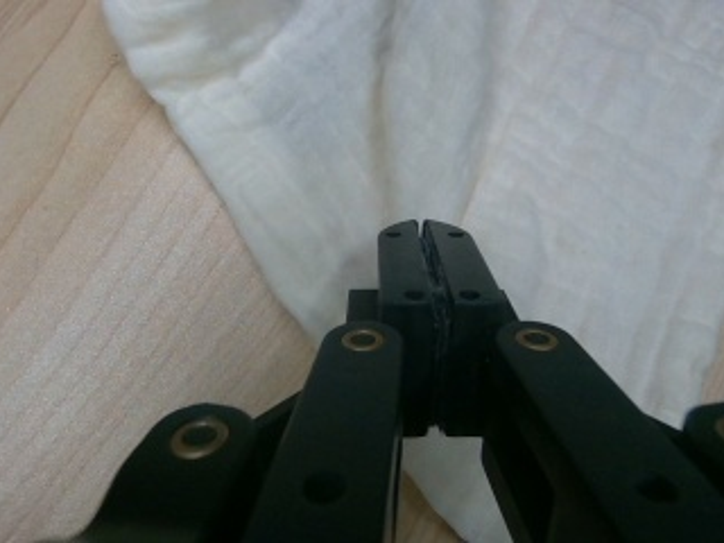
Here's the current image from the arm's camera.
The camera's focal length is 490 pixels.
1. So how far away from us is the point at x=324, y=351 in this picture, in centimeters? Number only.
7.2
2. Estimate the camera's range to the point at x=670, y=462. (Unit: centimeters) Number only.
5.0
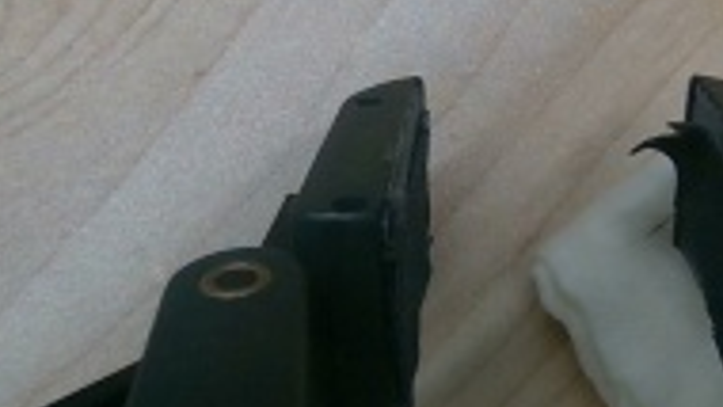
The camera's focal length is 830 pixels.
3. So how far away from us is the point at x=355, y=154 in this picture, in centimeters? Number only.
8.5
4. Estimate the camera's range to the point at x=272, y=329. (Unit: centimeters) Number only.
6.9
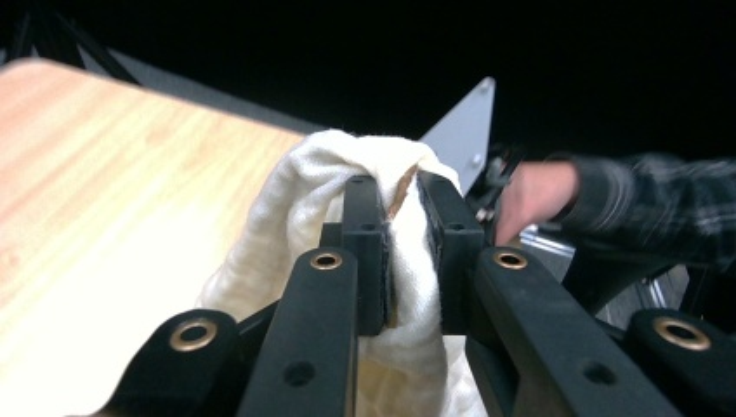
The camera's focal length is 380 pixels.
5. So how far away from us is the point at x=566, y=358 in this picture, in centimeters? Number only.
5.1
6. Estimate the camera's range to the point at x=25, y=350. (Unit: centimeters) Number only.
24.9
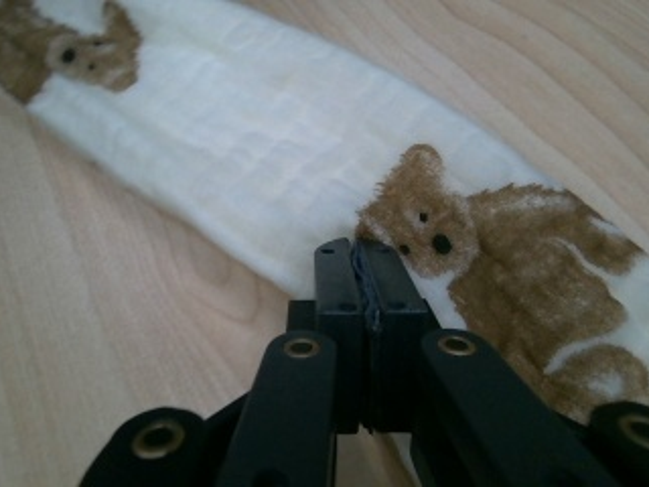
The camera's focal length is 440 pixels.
7. So how far away from us is the point at x=522, y=136 in this picture, in centimeters? Number only.
13.1
8. Estimate the camera's range to the point at x=211, y=228. (Unit: centimeters) Number only.
10.8
